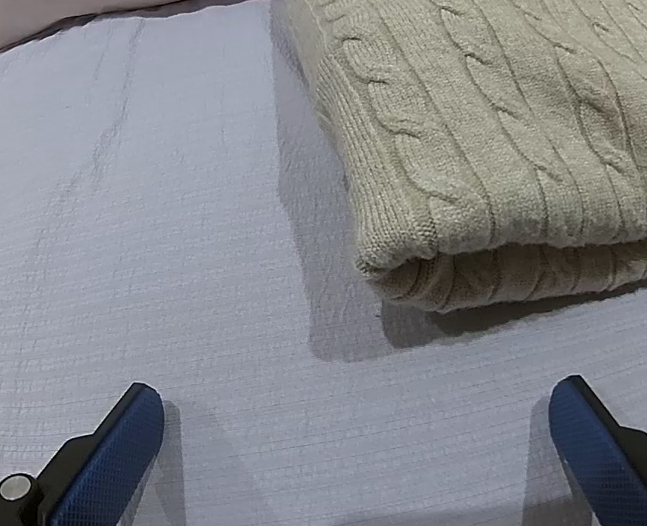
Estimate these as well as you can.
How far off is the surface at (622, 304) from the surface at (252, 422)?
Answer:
Around 11.2 cm.
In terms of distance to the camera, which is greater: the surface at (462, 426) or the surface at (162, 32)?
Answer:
The surface at (162, 32).
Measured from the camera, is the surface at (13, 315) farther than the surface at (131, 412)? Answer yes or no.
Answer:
Yes.
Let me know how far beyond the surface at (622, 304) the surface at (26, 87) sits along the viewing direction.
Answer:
Around 9.0 cm.
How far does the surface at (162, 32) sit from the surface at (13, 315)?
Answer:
Around 17.2 cm.
